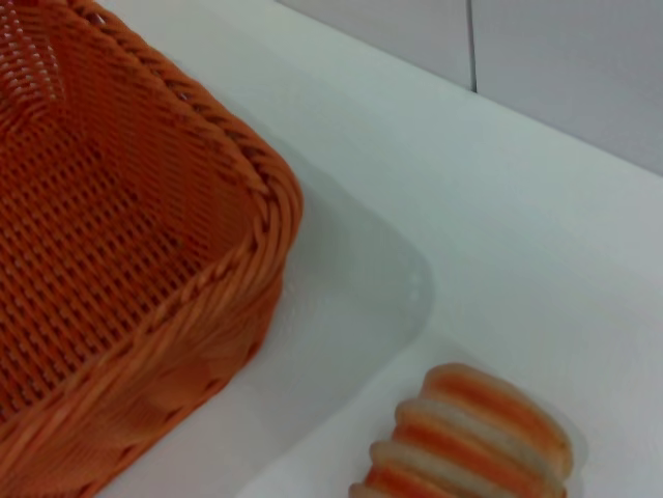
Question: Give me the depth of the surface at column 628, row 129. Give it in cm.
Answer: About 27.7 centimeters.

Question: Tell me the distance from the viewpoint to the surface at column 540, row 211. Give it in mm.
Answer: Approximately 284 millimeters.

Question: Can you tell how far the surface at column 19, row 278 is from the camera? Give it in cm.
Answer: 31.6 centimeters, roughly.

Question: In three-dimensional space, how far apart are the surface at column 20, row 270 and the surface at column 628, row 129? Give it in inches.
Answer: That's roughly 11.8 inches.

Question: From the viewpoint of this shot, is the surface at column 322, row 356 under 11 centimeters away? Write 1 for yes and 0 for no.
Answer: 0

